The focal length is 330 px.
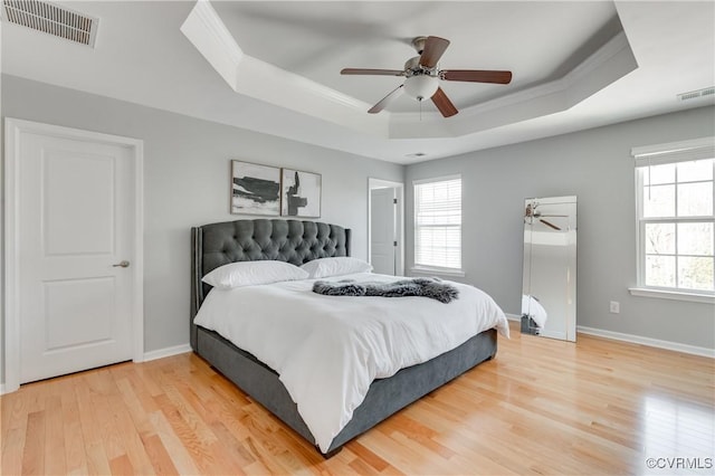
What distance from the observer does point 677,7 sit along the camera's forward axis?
1.78 meters

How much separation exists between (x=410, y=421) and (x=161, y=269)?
2582mm

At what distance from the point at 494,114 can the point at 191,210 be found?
3415 mm

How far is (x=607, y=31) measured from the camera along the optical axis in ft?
7.73

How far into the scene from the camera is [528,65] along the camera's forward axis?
9.41ft

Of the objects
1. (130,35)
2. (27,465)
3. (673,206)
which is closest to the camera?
(27,465)

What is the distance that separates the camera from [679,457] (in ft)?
5.71

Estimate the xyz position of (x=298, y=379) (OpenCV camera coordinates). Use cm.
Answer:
(-31, 76, 177)

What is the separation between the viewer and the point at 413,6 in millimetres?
2121

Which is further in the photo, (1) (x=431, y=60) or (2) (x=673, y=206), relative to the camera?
(2) (x=673, y=206)

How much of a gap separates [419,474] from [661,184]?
3.79m

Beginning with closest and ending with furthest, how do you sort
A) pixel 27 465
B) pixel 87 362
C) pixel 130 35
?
pixel 27 465 → pixel 130 35 → pixel 87 362

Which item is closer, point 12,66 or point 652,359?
point 12,66

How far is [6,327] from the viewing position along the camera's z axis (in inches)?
96.8

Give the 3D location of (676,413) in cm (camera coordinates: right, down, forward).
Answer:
(207, 114, 214)

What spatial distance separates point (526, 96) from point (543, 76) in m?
0.35

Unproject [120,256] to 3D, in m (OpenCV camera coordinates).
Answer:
(-2.14, 0.17, 2.98)

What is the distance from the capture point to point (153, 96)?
2846 mm

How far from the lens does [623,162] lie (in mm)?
3574

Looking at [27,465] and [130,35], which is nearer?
[27,465]

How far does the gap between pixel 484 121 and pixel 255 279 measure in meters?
3.05

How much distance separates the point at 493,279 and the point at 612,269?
53.7 inches

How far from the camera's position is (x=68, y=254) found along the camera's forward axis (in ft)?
8.97
